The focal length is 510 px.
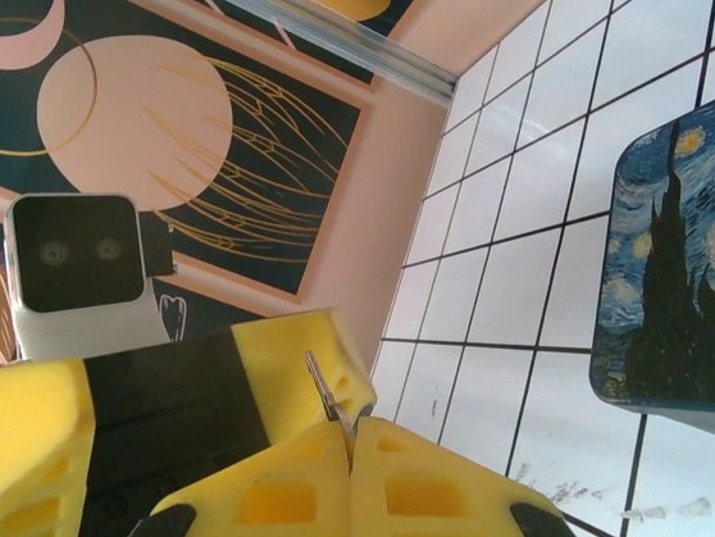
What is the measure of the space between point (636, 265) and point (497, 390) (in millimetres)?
206

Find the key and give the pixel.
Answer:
[319, 381]

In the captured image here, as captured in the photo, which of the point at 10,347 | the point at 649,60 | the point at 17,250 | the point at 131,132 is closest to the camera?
the point at 17,250

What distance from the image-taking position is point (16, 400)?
0.305ft

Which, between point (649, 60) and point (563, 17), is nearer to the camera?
point (649, 60)

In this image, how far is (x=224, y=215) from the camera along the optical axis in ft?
2.30

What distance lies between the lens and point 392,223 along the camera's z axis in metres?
0.77

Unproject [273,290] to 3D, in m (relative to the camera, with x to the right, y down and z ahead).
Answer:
(-0.118, 0.031, 0.710)

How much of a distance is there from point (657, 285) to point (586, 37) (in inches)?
13.75

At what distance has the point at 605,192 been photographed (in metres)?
0.37

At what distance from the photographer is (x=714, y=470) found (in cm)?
23.5

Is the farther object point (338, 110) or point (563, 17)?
point (338, 110)

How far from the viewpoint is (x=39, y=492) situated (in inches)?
3.67

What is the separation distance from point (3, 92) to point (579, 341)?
71.8cm

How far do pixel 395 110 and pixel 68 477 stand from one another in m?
0.77

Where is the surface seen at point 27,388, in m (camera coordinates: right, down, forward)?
(-0.063, 0.023, 0.093)

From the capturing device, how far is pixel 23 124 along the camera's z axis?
627 millimetres

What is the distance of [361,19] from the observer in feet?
2.46
